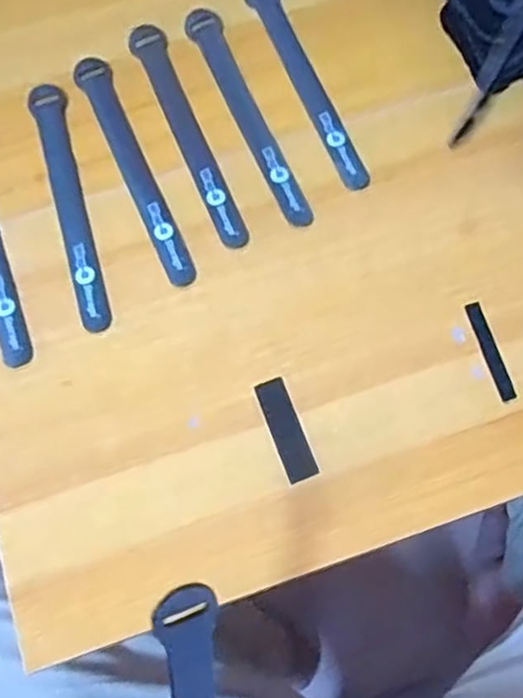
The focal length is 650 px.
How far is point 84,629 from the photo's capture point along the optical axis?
15.17 inches

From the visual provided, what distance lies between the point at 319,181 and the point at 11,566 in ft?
1.070

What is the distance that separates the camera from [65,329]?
46.7cm

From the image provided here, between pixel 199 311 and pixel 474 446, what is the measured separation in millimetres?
203

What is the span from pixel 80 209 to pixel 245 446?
211mm

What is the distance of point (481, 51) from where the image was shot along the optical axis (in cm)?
49.2

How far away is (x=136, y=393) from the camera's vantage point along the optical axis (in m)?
0.445

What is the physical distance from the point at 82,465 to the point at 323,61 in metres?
0.366

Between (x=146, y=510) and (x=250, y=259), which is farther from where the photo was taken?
(x=250, y=259)

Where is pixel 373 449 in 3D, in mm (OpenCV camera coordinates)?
(70, 65, 400)

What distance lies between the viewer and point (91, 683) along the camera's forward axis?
40.3 centimetres

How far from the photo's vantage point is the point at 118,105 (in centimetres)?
53.5

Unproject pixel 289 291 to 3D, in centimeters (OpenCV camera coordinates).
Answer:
(2.1, -3.4, 45.1)

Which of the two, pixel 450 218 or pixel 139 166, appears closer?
pixel 450 218

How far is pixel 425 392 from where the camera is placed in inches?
16.23

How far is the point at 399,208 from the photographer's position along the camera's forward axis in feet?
1.530

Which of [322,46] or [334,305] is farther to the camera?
[322,46]

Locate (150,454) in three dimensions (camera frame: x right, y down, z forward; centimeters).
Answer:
(-7.0, 7.2, 43.2)

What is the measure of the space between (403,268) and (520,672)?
30.4 cm

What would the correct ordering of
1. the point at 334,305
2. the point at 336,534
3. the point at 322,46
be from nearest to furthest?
the point at 336,534 < the point at 334,305 < the point at 322,46

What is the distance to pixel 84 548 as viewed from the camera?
409mm

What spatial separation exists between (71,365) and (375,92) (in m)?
0.307

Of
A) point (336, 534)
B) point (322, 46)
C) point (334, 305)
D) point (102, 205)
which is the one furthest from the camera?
point (322, 46)
